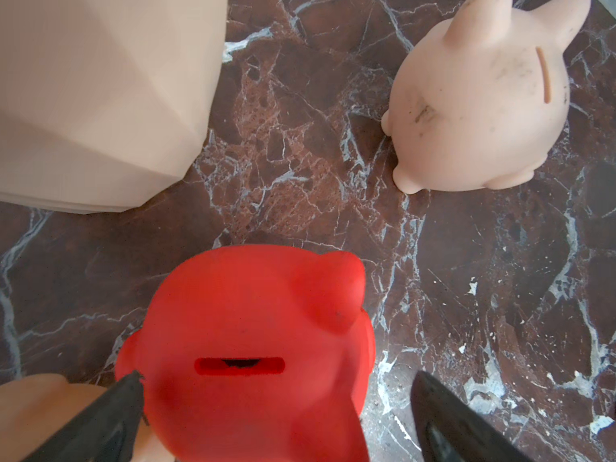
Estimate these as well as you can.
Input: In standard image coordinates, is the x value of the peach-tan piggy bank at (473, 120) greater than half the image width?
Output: Yes
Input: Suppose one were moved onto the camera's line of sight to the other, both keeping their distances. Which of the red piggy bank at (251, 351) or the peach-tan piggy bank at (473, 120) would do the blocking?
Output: The red piggy bank
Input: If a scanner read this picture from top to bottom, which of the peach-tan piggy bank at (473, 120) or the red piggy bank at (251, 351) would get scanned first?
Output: The peach-tan piggy bank
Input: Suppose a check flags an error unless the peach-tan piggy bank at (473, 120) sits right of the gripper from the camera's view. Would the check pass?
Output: Yes
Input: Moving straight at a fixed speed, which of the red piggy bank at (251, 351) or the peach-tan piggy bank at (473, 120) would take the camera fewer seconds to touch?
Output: The red piggy bank
